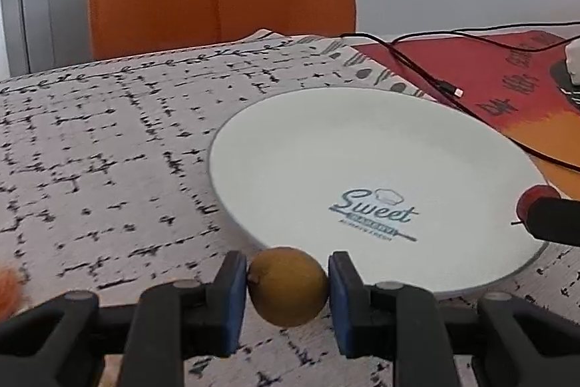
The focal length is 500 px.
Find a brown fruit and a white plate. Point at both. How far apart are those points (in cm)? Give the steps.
Brown fruit: at (287, 286), depth ≈ 13.1 cm
White plate: at (295, 141), depth ≈ 33.2 cm
Offset in the image plane ≈ 4.1 cm
Depth offset = 33.2 − 13.1 = 20.1 cm
Straight-line distance = √(offset in the image plane² + depth offset²) = √(4.1² + 20.1²) = 20.5 cm
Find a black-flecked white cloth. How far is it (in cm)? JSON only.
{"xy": [29, 168], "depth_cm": 30.6}
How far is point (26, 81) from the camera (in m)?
0.43
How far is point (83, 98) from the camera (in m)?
0.39
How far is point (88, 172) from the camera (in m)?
0.31
